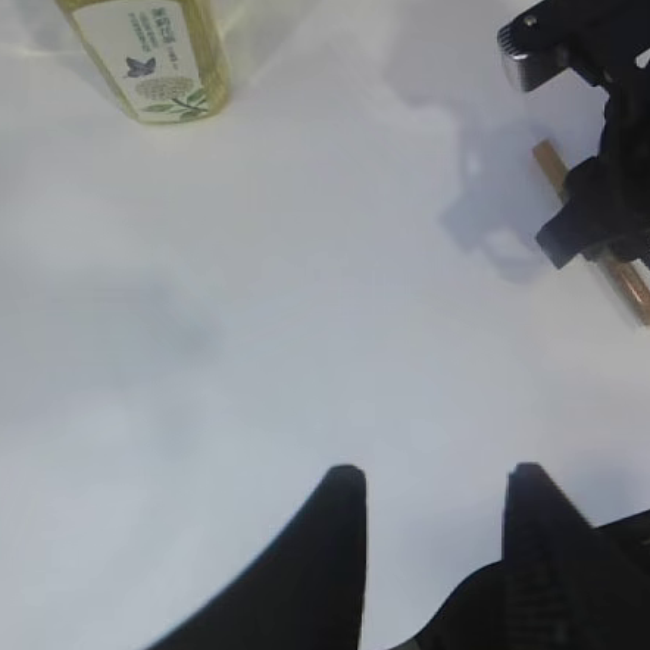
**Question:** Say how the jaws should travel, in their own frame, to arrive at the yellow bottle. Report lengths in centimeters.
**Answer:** left 12.7 cm, up 7.2 cm and forward 25.6 cm

